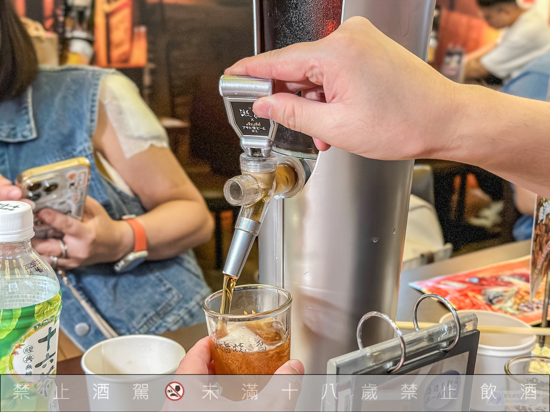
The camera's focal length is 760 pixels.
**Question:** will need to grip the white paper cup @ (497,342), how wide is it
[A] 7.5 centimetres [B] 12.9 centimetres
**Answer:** [A]

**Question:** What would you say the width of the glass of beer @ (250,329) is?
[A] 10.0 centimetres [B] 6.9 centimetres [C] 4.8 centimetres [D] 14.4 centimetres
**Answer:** [B]

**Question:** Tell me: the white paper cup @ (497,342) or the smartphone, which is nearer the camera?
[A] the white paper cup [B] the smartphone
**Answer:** [A]

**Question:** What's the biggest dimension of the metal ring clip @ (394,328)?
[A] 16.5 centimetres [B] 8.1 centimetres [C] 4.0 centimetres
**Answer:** [C]

